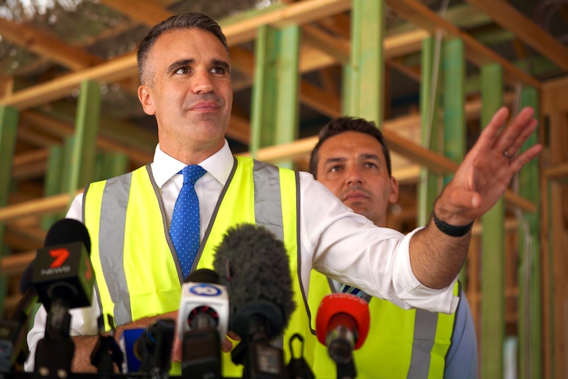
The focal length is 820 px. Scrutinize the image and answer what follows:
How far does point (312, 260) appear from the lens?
1912 mm

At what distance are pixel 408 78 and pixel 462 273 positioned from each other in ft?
9.43

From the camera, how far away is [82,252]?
120cm

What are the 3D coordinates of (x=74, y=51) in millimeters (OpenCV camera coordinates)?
(-1205, -794, 4703)

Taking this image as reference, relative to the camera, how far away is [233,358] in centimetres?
121

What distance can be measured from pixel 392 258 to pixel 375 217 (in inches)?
38.2

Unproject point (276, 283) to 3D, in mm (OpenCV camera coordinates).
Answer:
(-11, 136, 1192)

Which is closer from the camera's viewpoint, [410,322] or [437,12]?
[410,322]

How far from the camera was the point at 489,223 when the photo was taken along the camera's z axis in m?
3.92

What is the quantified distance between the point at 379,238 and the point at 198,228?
0.43 metres

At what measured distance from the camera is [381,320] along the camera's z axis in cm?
247

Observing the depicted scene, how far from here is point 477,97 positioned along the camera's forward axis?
550 centimetres

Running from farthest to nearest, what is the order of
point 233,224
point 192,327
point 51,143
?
point 51,143
point 233,224
point 192,327

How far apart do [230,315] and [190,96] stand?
925 mm

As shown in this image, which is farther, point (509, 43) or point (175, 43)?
point (509, 43)

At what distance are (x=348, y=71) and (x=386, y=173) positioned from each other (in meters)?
1.00

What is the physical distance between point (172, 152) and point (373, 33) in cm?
156

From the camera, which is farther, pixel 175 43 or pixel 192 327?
pixel 175 43

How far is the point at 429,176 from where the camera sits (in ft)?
12.0

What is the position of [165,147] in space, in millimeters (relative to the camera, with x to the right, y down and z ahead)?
(-303, -107, 2084)

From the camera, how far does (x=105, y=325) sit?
1.89 meters

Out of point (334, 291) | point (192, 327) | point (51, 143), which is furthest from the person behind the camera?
point (51, 143)

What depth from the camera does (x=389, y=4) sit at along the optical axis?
11.6 ft
